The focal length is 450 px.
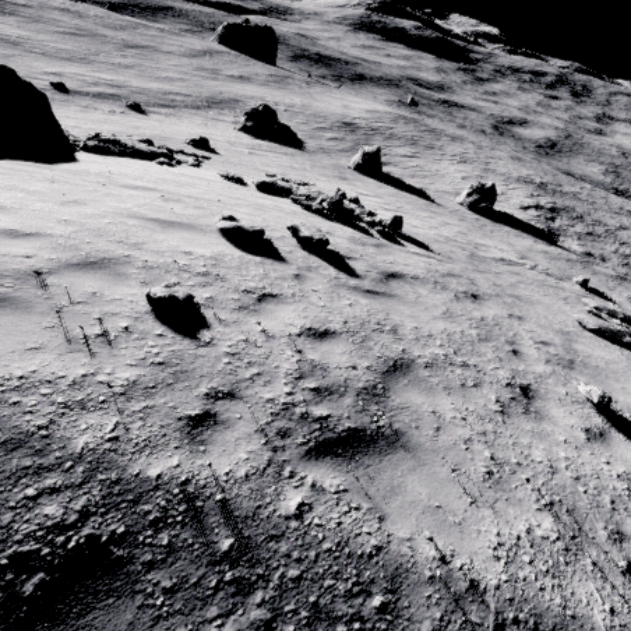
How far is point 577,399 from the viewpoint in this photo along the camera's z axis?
6857 mm

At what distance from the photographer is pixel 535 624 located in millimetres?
3381

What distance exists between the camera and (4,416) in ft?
11.5

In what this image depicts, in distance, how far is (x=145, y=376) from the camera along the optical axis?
4308 mm

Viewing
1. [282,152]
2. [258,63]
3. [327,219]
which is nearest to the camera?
[327,219]

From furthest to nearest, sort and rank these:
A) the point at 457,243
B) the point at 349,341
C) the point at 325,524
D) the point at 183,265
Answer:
the point at 457,243
the point at 183,265
the point at 349,341
the point at 325,524

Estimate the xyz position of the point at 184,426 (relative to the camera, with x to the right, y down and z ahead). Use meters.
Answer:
(-1.06, 0.89, 3.93)

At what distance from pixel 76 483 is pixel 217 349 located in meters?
1.95

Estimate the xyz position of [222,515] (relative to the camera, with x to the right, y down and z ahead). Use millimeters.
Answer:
(-632, 1387, 3387)

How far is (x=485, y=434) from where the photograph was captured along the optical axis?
206 inches

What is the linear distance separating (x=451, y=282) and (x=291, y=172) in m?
17.1

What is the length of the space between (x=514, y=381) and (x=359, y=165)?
2808 centimetres

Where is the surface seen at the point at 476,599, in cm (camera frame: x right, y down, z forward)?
(120, 206, 340)

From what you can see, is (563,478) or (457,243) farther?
(457,243)

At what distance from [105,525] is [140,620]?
608 millimetres

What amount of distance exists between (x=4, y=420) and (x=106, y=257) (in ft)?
10.6

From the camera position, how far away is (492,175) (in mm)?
42295

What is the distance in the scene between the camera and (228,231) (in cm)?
845

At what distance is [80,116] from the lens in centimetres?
3018

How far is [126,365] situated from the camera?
14.3 feet

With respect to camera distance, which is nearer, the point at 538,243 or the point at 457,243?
the point at 457,243

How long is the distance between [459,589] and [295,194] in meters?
14.1

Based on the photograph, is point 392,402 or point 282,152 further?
point 282,152
